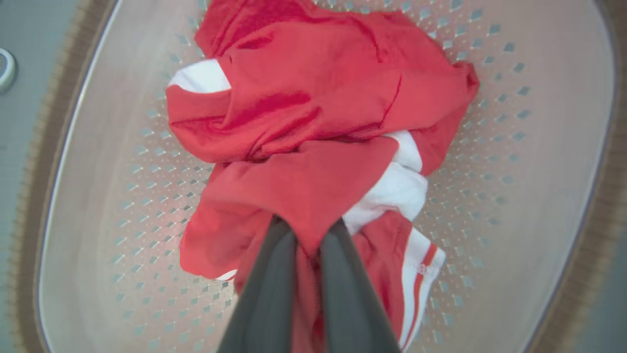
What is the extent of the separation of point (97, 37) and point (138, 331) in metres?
0.182

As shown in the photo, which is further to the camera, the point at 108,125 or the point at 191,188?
the point at 191,188

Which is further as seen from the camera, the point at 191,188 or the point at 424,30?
the point at 191,188

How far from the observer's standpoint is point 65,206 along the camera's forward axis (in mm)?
130

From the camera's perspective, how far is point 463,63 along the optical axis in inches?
5.84

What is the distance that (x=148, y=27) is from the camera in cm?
13.8

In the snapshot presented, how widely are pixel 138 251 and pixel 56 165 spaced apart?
93 mm

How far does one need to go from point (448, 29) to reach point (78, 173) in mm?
238

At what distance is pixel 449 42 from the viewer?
0.150 m

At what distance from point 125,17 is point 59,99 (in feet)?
0.180

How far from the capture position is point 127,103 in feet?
0.480

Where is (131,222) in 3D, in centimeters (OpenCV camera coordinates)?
(-13.9, 4.1, 17.7)

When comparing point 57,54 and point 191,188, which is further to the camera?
point 191,188

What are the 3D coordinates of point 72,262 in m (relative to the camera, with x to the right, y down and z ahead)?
(-0.148, 0.058, 0.139)

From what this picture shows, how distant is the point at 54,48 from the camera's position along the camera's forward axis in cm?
10.5

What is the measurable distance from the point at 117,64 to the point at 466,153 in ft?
0.721

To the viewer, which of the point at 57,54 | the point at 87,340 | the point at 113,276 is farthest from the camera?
the point at 113,276

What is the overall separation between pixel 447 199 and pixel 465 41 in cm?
10.1

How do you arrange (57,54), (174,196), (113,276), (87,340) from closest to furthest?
(57,54)
(87,340)
(113,276)
(174,196)

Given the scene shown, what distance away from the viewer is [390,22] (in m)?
0.152

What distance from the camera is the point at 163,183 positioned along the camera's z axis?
19.7cm

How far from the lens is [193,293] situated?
19.8 cm

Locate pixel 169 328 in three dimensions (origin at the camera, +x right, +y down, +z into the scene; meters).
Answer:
(-0.104, 0.115, 0.167)
